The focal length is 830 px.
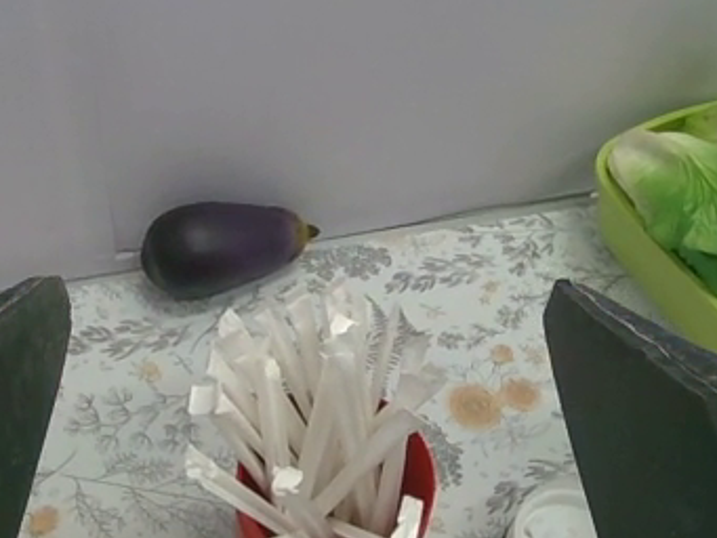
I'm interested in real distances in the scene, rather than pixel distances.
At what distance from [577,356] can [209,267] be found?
0.531m

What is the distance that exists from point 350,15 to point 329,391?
30.4 centimetres

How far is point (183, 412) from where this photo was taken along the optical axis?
2.030 ft

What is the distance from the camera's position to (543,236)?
2.554 ft

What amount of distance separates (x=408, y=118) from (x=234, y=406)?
35.5cm

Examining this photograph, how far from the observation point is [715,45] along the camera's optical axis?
74.3 centimetres

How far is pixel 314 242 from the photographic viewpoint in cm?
74.5

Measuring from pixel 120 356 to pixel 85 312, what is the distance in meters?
0.055

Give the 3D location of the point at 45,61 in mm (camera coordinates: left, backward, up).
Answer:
(215, -545, 142)

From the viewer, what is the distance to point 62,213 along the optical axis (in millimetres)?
646

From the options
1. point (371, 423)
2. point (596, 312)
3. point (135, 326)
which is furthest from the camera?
point (135, 326)

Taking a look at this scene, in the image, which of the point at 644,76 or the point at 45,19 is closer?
the point at 45,19

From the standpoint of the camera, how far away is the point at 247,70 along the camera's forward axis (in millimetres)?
602

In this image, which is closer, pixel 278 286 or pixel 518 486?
pixel 518 486

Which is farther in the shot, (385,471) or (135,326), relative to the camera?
(135,326)

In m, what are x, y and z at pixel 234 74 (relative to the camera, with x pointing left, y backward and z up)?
(0.093, -0.602, 0.145)

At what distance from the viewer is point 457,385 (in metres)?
0.662

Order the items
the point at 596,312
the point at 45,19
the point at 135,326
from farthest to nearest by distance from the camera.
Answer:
the point at 135,326, the point at 45,19, the point at 596,312

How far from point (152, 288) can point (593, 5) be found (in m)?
0.432

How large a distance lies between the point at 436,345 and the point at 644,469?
0.574 m

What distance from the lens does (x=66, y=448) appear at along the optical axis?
0.590 metres

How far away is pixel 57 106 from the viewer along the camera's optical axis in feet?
1.880

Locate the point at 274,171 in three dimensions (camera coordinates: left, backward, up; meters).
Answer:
(0.071, -0.685, 0.082)
